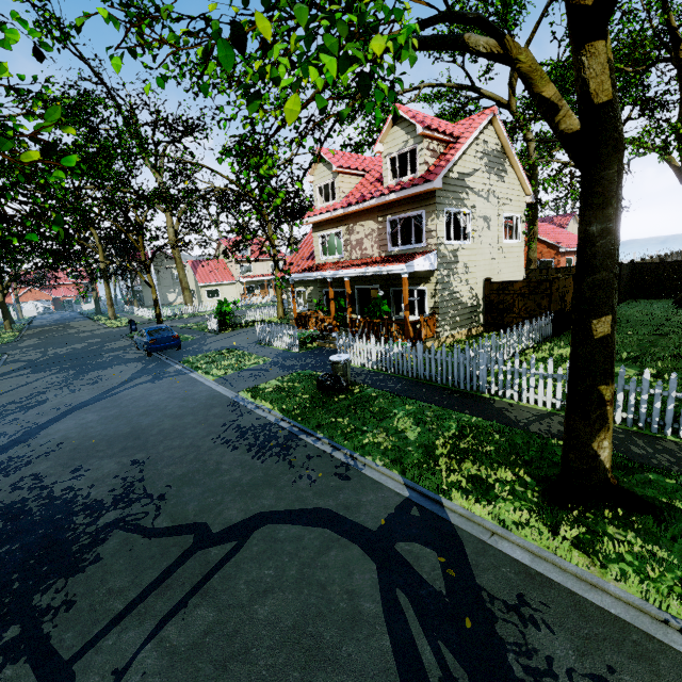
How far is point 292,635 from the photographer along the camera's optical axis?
3.51 metres

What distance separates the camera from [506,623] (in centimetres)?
346

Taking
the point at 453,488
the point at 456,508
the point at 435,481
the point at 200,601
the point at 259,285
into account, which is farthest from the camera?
the point at 259,285

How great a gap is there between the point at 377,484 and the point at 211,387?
8196 millimetres

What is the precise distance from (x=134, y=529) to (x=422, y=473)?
4707mm

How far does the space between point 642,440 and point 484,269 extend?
428 inches

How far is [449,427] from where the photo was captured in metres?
7.41

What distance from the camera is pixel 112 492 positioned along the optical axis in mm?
6250

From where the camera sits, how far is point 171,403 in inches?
424

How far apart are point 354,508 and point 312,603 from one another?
63.0 inches

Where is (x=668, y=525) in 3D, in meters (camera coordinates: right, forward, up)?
(4.23, 4.40, -2.38)

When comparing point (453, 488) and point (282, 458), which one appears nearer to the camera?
point (453, 488)

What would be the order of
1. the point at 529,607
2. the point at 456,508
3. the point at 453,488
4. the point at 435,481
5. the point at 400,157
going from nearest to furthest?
the point at 529,607
the point at 456,508
the point at 453,488
the point at 435,481
the point at 400,157

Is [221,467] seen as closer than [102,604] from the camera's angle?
No

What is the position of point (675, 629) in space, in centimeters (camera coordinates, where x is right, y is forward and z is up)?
(324, 330, -279)

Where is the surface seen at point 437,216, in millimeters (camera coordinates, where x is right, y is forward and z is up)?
(3705, 13102, 4770)

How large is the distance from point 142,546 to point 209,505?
1.04 meters

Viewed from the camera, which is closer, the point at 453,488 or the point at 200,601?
the point at 200,601

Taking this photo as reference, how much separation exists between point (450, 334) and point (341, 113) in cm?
1306

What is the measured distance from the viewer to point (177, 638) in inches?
141

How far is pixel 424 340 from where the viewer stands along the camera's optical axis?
13.8 metres

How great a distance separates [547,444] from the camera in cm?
642

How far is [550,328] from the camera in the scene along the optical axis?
13.8 m
